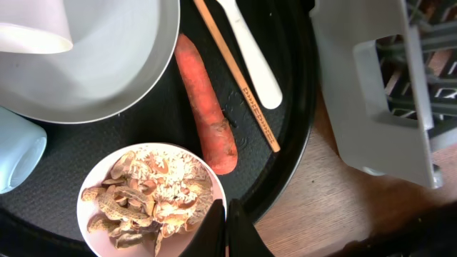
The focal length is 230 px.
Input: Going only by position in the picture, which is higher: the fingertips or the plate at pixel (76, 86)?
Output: The plate at pixel (76, 86).
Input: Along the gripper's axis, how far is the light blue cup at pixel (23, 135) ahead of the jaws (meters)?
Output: 0.084 m.
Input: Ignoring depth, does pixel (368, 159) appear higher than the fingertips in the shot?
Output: Yes.
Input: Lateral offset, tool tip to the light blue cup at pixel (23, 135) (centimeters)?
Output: Left 15.6 cm.
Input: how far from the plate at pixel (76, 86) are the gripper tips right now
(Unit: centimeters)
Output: 18.8 cm.
